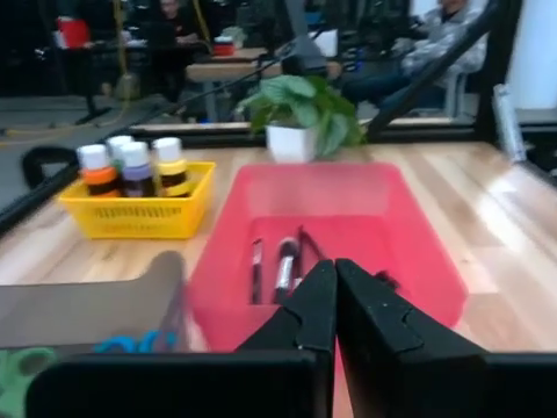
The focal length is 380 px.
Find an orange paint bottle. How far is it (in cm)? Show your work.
Location: (99, 173)
Edge pixels: (96, 144), (102, 196)
Span in the image = sqrt((102 - 96)^2 + (196 - 144)^2) = 52 px
Actual span: about 5.9 cm
Distance from the camera = focal length * actual span / span in the image = 380 * 5.9 / 52 = 43.1 cm
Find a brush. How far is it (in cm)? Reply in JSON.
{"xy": [290, 245], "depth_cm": 38.9}
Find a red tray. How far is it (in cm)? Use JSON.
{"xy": [352, 203], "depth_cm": 47.7}
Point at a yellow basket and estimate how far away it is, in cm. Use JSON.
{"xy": [166, 218], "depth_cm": 42.4}
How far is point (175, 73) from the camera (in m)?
4.482
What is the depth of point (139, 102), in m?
4.863
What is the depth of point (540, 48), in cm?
403.8
